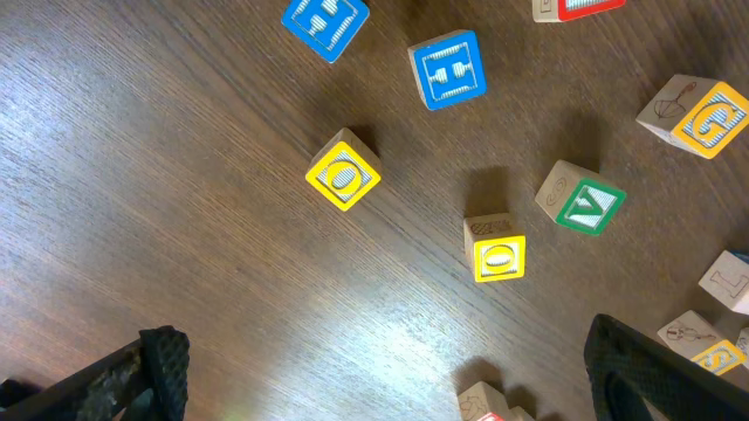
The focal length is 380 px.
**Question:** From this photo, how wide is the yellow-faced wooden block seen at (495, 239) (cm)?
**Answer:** 3.4

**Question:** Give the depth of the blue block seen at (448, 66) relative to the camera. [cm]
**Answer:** 18.1

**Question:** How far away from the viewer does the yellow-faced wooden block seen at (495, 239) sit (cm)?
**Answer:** 22.2

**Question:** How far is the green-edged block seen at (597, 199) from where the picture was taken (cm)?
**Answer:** 21.1

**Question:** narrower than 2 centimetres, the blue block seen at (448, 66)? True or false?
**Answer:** False

